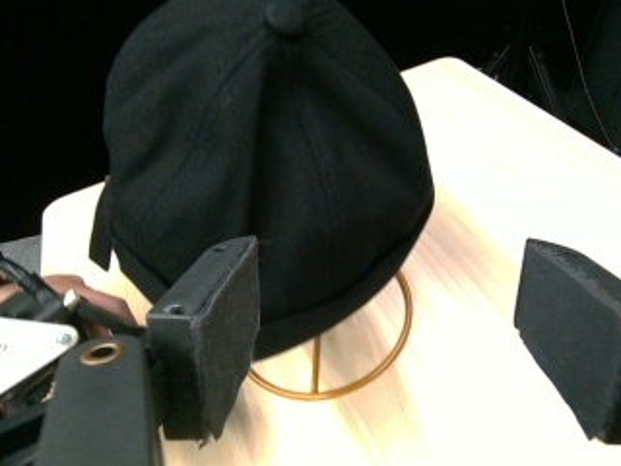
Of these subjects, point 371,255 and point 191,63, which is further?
point 371,255

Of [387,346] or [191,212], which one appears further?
[387,346]

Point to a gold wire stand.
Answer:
[363, 373]

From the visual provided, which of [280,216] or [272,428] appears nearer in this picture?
[280,216]

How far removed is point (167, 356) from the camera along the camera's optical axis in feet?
0.228

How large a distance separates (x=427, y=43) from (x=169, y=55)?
126.7 centimetres

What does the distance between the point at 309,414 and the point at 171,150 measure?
0.732 feet

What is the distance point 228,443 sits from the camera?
1.022ft

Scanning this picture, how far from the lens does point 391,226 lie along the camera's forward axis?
19.6cm

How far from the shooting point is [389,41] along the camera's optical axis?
122.2 cm

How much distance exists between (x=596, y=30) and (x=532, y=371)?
49.64 inches

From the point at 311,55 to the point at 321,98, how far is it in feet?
0.057

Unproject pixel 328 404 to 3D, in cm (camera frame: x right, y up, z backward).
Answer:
(1.4, -12.8, -31.3)

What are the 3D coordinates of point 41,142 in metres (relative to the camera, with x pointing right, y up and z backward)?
(-0.643, 0.217, -1.068)

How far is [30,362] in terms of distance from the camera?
202 millimetres

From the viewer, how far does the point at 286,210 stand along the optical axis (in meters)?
0.170

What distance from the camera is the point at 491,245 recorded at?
37.6 centimetres

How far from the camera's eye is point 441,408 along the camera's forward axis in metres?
0.293
